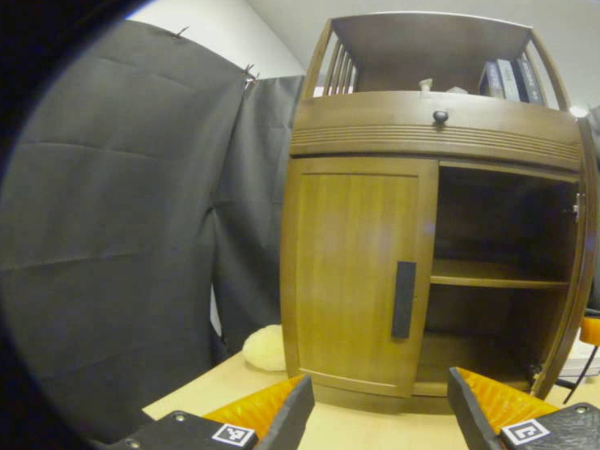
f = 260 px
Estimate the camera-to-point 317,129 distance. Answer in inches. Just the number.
9.2
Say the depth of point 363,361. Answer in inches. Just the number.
8.9
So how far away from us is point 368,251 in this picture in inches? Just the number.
8.6
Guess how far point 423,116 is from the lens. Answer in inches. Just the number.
7.6
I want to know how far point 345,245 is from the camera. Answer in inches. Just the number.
8.9
